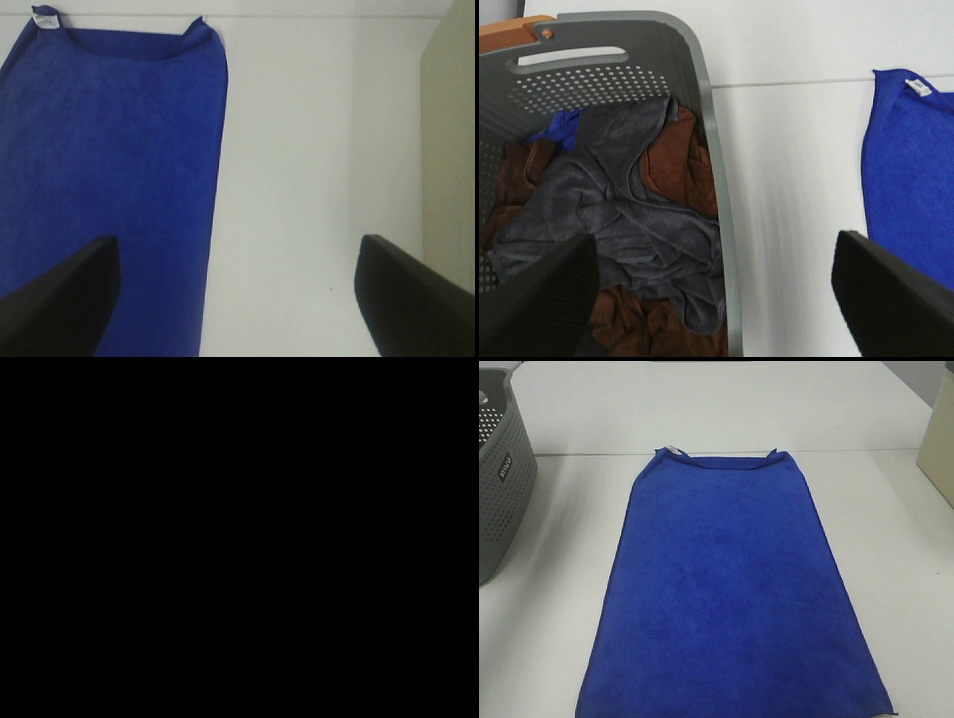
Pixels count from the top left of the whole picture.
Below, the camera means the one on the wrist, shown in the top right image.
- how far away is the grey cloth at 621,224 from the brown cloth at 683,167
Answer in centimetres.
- About 9.2 cm apart.
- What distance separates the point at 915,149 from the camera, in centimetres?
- 46.5 cm.
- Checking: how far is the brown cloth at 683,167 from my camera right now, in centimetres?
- Depth: 40.8 cm.
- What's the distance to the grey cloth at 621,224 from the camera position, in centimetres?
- 40.3 cm.
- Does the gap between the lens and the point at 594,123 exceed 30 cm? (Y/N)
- Y.
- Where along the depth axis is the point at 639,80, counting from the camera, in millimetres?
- The depth is 402 mm.
